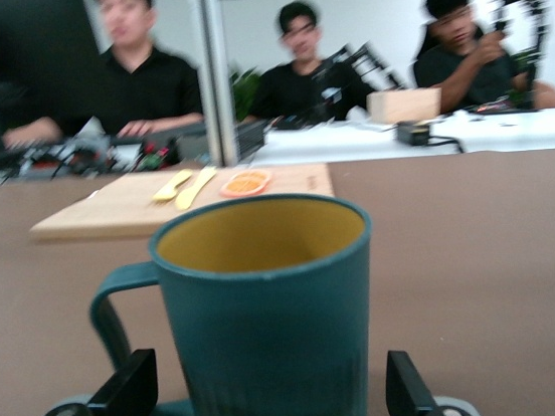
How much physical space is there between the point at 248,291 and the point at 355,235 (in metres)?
0.06

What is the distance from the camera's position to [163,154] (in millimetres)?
817

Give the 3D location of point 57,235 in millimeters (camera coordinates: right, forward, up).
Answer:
(-235, 426, -30)

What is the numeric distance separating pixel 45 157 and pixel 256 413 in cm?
81.6

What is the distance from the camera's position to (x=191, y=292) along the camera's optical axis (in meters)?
0.12

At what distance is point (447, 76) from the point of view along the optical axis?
6.018ft

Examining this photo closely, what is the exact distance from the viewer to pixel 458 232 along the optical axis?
1.184 ft

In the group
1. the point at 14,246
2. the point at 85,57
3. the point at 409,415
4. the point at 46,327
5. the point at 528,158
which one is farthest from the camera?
the point at 85,57

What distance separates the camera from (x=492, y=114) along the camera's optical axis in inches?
49.83

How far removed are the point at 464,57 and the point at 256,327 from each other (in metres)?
2.06

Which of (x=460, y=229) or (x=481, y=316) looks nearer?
(x=481, y=316)

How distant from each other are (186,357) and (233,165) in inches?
22.34

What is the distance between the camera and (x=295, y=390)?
126 mm

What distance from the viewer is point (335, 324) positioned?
126 millimetres

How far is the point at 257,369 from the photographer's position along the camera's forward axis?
0.12 m

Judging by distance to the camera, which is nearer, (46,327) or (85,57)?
(46,327)

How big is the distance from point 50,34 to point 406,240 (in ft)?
3.06

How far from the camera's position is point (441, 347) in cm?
21.4

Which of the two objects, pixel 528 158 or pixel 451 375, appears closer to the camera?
pixel 451 375

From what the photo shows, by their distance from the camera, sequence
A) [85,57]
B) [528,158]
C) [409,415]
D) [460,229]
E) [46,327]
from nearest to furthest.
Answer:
1. [409,415]
2. [46,327]
3. [460,229]
4. [528,158]
5. [85,57]

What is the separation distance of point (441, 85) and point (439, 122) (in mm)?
709

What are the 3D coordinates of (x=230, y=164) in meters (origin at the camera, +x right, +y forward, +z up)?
(-0.080, 0.684, 0.075)

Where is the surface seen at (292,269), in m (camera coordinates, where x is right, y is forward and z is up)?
(0.004, 0.116, -0.019)
